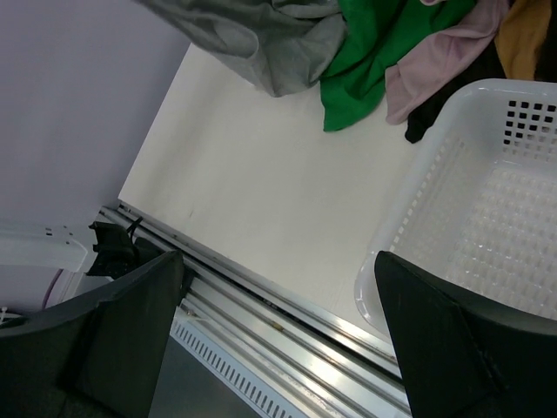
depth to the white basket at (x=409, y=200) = 13.3 inches
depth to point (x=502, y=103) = 12.8 inches
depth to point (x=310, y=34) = 21.5 inches
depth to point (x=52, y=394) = 2.6 inches
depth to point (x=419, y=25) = 17.8 inches
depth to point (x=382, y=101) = 19.8 inches
